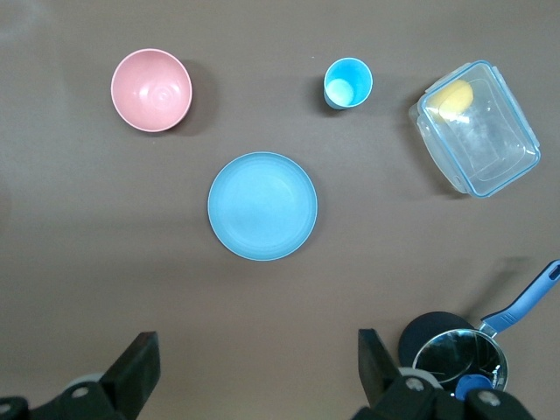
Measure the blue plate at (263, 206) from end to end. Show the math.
Real size ≈ 20.2 cm
Endpoints: (238, 255), (287, 157)
Apparent size = √((287 − 238)² + (255 − 157)²) = 110 px
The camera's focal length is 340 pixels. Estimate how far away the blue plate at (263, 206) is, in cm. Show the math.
Depth = focal length × real size ÷ apparent size = 340 × 20.2 ÷ 110 = 62.4 cm
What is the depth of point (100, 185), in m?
0.631
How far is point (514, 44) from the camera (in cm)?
60.1
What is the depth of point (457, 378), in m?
0.632
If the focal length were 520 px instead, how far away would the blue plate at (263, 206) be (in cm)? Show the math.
Depth = focal length × real size ÷ apparent size = 520 × 20.2 ÷ 110 = 95.5 cm
